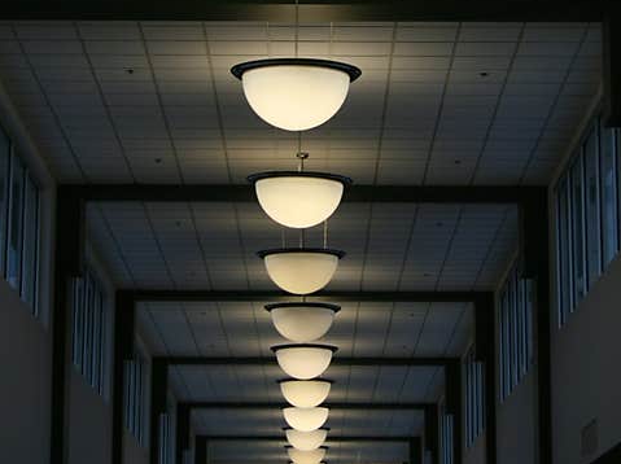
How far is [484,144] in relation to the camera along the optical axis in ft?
87.0

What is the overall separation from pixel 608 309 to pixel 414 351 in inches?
875

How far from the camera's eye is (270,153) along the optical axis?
26800 mm

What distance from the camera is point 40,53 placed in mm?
22195

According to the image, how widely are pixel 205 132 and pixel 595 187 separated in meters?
5.60

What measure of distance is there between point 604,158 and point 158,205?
8.99 meters

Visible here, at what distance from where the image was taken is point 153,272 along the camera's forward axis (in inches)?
1411

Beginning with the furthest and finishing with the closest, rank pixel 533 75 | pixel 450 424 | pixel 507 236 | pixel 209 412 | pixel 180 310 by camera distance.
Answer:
pixel 209 412 → pixel 450 424 → pixel 180 310 → pixel 507 236 → pixel 533 75

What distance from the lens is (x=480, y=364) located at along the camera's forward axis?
4122cm

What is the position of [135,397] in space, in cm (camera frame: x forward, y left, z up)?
(4362, 427, -403)

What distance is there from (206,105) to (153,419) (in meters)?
22.7

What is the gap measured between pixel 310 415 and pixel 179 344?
371cm

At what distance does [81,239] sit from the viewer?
29.0m

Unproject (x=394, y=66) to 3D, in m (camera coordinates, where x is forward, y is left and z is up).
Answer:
(22.59, -1.07, 2.10)

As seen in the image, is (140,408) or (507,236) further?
(140,408)

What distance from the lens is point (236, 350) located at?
45471 mm

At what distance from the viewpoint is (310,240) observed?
3297 centimetres

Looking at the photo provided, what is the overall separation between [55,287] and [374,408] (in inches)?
1091

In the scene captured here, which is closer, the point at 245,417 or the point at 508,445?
the point at 508,445

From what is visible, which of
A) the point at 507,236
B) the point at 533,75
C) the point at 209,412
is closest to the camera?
the point at 533,75

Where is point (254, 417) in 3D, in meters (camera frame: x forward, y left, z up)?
(58.25, 1.82, -6.05)

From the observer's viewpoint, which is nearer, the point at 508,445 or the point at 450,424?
the point at 508,445

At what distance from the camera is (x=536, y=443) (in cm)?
2972
